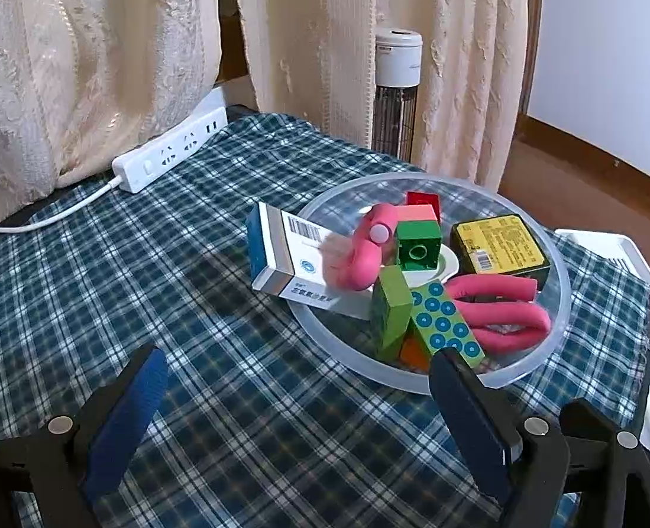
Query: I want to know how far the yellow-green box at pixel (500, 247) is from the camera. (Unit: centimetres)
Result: 25.9
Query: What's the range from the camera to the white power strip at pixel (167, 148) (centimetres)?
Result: 41.3
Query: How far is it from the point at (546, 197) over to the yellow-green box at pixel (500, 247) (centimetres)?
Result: 181.5
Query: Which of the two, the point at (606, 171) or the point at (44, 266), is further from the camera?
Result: point at (606, 171)
